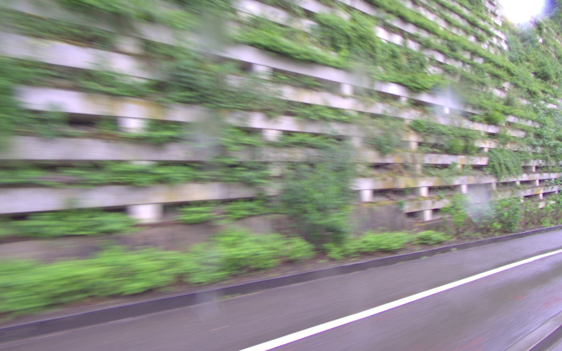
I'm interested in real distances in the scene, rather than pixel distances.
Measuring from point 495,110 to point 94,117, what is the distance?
523 inches

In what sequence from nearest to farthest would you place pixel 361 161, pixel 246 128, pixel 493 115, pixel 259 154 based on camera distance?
pixel 259 154
pixel 246 128
pixel 361 161
pixel 493 115

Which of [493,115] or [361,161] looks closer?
[361,161]

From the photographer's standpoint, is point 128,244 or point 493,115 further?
point 493,115

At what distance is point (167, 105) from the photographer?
215 inches

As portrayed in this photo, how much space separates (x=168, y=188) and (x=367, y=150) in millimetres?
4622

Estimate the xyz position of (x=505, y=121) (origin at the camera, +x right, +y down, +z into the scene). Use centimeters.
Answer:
(881, -204, 1428)

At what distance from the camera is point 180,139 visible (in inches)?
219

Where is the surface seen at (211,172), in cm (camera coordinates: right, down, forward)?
(-105, -4, 571)

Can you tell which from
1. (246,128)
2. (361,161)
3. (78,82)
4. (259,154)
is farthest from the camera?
(361,161)

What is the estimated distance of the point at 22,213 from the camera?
4.43 meters

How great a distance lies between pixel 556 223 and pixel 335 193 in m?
9.93

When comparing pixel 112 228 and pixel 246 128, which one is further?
pixel 246 128

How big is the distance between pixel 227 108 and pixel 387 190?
4.66 metres

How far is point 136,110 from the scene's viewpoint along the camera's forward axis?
5.33 metres

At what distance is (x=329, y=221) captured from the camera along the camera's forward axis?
6.04m

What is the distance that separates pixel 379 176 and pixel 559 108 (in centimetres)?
2054

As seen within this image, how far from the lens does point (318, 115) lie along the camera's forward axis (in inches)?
290

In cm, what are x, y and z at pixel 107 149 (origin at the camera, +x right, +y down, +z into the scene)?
(-225, -32, 495)

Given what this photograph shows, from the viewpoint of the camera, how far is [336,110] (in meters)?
8.38

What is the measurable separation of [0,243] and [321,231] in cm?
441

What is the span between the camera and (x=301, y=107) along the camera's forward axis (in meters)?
7.87

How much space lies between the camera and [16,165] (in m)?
4.64
